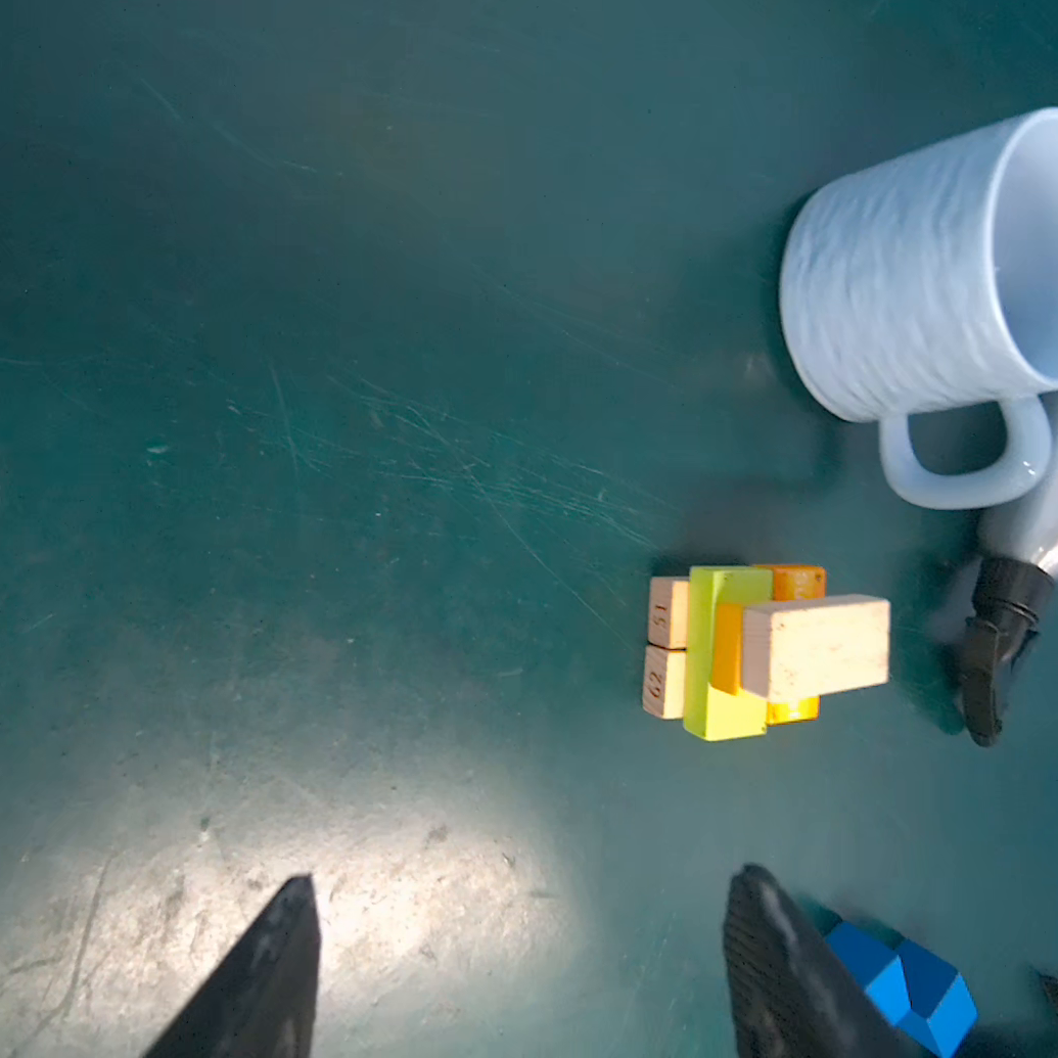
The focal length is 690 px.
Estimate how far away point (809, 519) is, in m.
0.31
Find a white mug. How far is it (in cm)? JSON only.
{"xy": [956, 263], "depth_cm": 23.0}
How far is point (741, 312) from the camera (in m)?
0.29
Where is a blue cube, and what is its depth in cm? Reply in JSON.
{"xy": [880, 966], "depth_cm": 31.4}
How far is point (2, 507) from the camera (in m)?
0.18
